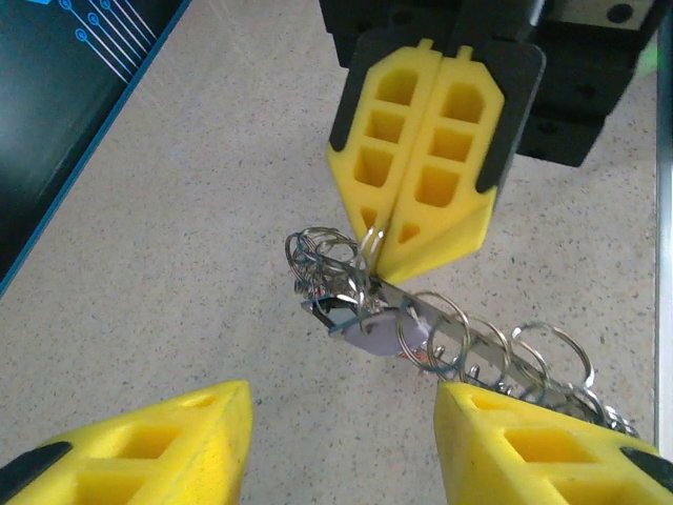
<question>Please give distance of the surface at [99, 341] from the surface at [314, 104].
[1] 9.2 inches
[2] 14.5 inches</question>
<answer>2</answer>
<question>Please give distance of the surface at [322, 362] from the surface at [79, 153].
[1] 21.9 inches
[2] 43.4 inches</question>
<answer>1</answer>
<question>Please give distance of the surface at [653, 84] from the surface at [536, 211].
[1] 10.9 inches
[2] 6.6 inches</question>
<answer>2</answer>
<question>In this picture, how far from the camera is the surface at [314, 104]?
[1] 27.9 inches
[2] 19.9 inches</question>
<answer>2</answer>
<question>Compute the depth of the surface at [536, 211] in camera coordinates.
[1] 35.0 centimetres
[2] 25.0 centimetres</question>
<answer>1</answer>
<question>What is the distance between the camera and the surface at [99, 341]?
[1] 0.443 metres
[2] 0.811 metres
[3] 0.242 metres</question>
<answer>1</answer>
